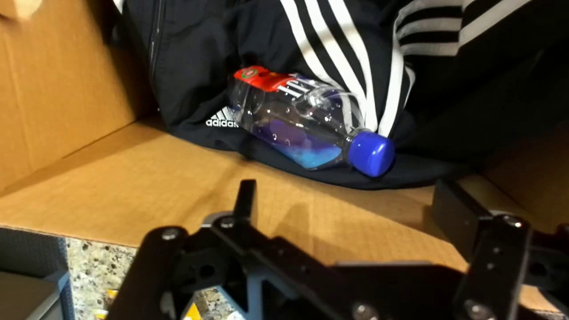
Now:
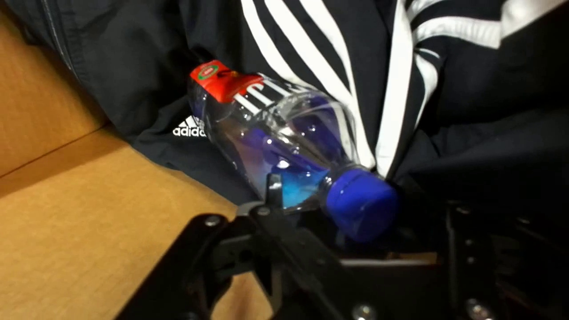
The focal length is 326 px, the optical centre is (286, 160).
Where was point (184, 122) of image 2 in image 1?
[215, 115]
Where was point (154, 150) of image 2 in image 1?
[200, 133]
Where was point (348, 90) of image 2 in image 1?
[363, 84]
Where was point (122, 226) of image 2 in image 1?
[200, 179]
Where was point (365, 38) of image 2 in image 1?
[376, 49]
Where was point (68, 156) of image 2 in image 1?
[124, 138]
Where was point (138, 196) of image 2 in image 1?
[200, 163]
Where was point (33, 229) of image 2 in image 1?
[134, 180]
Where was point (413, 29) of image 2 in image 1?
[400, 48]
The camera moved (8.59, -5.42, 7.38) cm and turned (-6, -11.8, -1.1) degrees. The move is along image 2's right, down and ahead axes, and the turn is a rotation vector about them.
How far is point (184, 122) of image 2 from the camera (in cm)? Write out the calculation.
Same point in image 1: (215, 115)
Lens distortion: small
Corrected for the turn = (215, 115) rotated by (6, 11.8, 1.1) degrees = (284, 80)
Disparity in x = 284 - 184 = 100 px
Pixels from centre = 284 - 286 = -2 px
Depth = (focal length * move right - pixels from centre * move ahead) / disparity = (326 * 8.59 - (-2) * 7.38) / 100 = (2800.34 - (-14.76)) / 100 = 2815.1 / 100 = 28.2 cm
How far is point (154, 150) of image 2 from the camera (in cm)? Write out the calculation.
Same point in image 1: (200, 133)
Lens distortion: small
Corrected for the turn = (200, 133) rotated by (6, 11.8, 1.1) degrees = (269, 99)
Disparity in x = 269 - 154 = 115 px
Pixels from centre = 269 - 286 = -17 px
Depth = (focal length * move right - pixels from centre * move ahead) / disparity = (326 * 8.59 - (-17) * 7.38) / 115 = (2800.34 - (-125.46)) / 115 = 2925.8 / 115 = 25.4 cm
